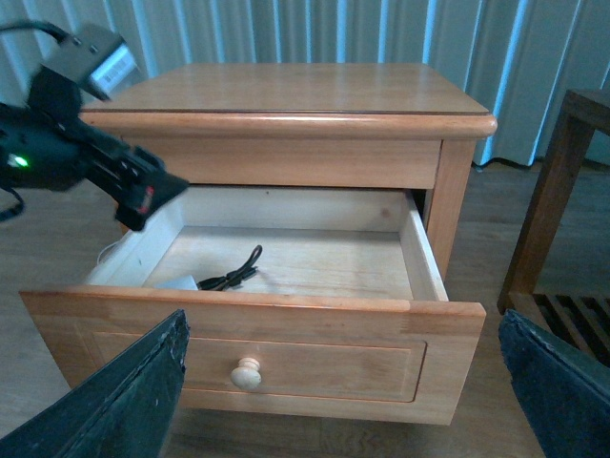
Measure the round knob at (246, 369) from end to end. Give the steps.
Actual span ≈ 2.5 cm
Edge pixels: (246, 358), (246, 389)
Span in pixels = 389 − 358 = 31 px
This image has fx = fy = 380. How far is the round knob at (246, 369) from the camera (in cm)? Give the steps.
Distance from the camera = focal length × actual span ÷ span in pixels = 380 × 2.5 ÷ 31 = 30.6 cm
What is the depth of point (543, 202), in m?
0.698
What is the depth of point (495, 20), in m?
1.335
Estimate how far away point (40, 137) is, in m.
0.247
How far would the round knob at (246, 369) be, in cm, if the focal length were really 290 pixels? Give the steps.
Distance from the camera = focal length × actual span ÷ span in pixels = 290 × 2.5 ÷ 31 = 23.4 cm
